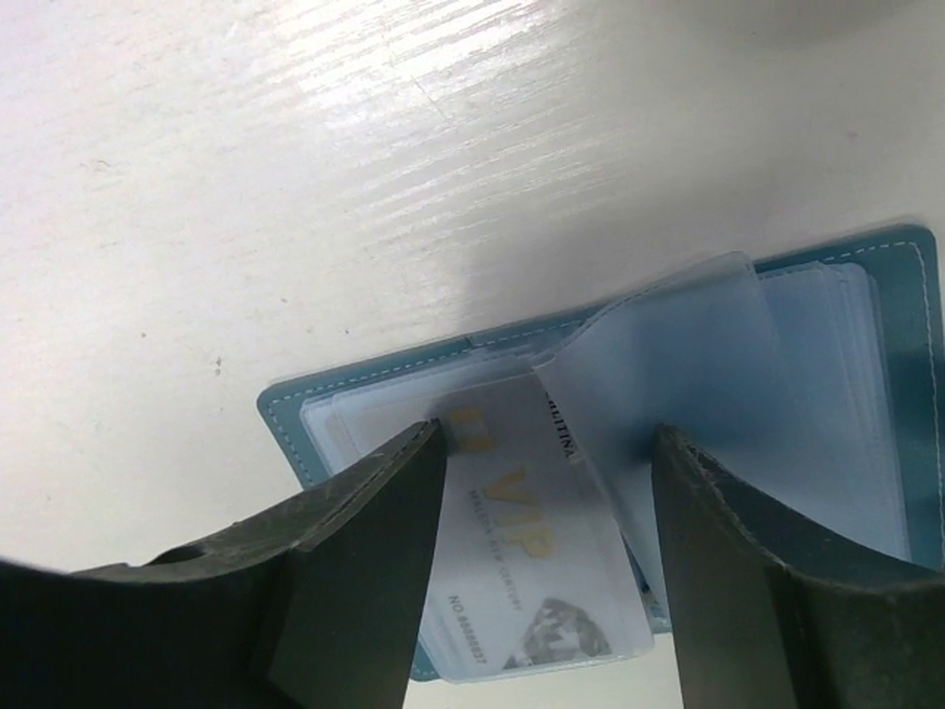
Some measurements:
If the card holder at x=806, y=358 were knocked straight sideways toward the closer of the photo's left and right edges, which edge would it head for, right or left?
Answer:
Right
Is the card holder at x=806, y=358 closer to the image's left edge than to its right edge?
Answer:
No
